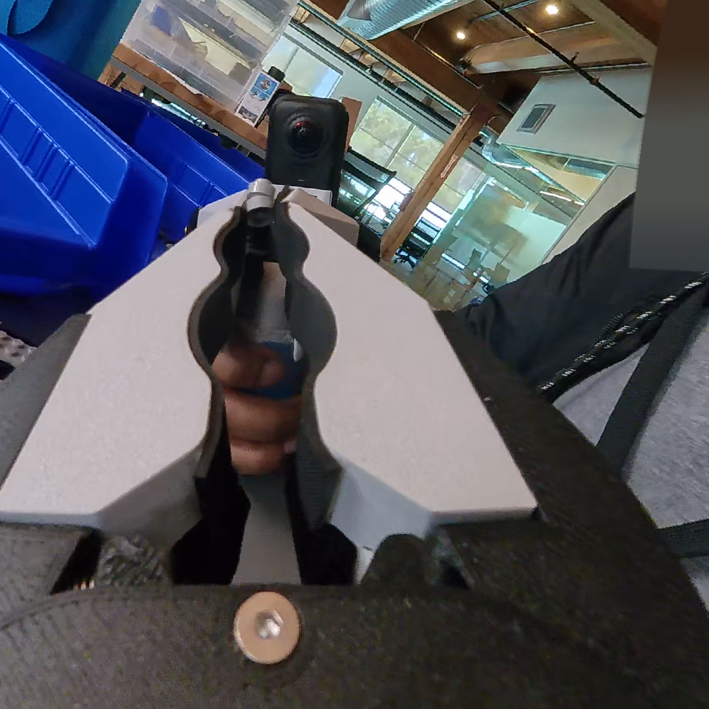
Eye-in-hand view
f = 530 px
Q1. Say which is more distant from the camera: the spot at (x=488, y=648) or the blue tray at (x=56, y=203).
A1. The blue tray at (x=56, y=203)

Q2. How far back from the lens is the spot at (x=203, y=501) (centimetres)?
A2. About 7.5 centimeters

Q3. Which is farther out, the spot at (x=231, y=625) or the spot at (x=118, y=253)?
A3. The spot at (x=118, y=253)

